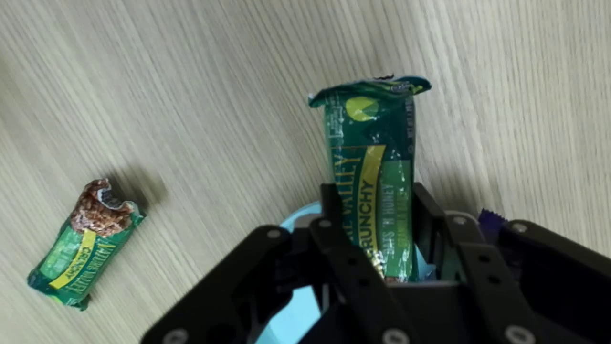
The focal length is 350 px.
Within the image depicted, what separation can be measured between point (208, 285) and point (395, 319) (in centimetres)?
5.0

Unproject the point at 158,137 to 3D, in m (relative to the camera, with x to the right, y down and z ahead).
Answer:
(-0.102, -0.024, 0.239)

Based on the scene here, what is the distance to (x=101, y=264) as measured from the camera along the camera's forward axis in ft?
0.826

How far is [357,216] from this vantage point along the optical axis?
0.155 meters

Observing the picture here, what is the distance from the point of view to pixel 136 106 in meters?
0.232

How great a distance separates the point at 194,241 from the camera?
0.872 ft

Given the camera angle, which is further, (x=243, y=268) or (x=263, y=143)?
(x=263, y=143)

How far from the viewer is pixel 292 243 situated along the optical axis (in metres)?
0.121

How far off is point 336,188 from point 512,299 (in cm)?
8.5

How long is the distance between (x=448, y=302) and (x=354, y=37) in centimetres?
16.1

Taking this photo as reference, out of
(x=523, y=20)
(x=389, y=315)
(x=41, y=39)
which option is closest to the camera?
(x=389, y=315)

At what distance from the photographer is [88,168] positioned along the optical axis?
0.826 ft

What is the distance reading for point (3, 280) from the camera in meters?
0.296

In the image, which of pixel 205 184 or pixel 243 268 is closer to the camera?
pixel 243 268

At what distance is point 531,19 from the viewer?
19.3 centimetres

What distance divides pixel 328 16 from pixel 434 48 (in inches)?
2.53

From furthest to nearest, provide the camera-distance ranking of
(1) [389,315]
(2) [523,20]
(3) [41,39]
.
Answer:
(3) [41,39], (2) [523,20], (1) [389,315]

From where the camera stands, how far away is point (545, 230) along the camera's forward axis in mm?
118

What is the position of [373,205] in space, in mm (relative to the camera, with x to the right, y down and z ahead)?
(29, 15, 154)

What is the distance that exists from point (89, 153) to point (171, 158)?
60mm

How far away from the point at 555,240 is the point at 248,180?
179 millimetres

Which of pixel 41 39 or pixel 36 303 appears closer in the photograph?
pixel 41 39

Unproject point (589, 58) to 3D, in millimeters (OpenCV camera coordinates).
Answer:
(158, -64, 197)
